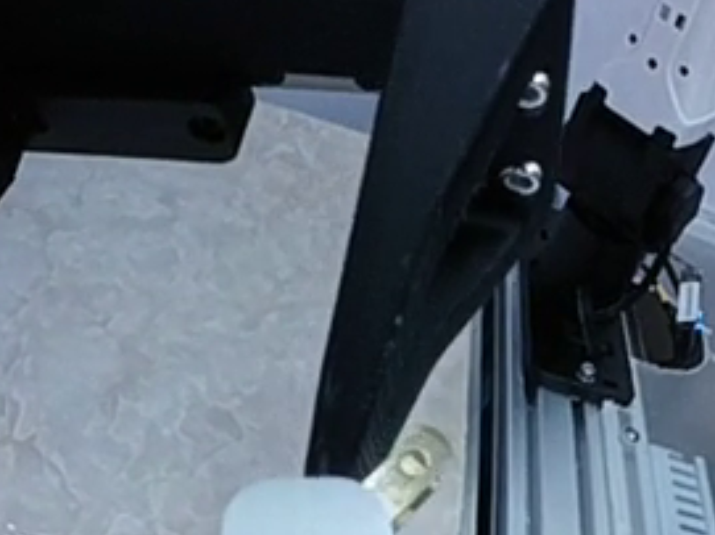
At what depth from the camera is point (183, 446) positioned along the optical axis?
0.417 m

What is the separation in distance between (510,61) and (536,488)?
1.260 feet

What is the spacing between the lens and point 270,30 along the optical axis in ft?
0.503

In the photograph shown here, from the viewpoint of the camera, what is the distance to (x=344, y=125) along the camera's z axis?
724 millimetres

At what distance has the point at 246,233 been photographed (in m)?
0.567

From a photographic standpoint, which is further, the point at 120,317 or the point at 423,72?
the point at 120,317

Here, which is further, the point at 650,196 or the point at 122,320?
the point at 650,196

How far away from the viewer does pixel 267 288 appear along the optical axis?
52.9 cm

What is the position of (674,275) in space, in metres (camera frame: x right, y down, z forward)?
(0.221, 0.003, 0.628)

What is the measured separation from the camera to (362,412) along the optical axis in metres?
0.110

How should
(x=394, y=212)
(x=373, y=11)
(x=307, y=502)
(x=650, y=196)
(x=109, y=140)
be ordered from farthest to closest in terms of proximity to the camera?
(x=650, y=196) → (x=109, y=140) → (x=373, y=11) → (x=394, y=212) → (x=307, y=502)

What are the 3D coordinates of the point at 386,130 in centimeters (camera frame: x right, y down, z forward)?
(0.4, -1.7, 11.3)

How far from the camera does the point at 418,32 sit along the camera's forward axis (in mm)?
115

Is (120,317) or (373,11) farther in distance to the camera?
(120,317)

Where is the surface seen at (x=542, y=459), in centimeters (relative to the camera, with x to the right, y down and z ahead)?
(9.9, 10.1, 48.4)

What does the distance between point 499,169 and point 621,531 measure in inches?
14.23

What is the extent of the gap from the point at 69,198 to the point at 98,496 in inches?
8.73

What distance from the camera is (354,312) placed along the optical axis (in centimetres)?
11.1

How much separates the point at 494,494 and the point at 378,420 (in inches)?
14.20

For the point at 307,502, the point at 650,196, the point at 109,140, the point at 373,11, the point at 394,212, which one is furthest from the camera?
the point at 650,196

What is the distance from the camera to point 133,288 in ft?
1.620

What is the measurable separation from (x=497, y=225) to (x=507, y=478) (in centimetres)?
34.0

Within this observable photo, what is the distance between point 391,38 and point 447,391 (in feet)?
1.217
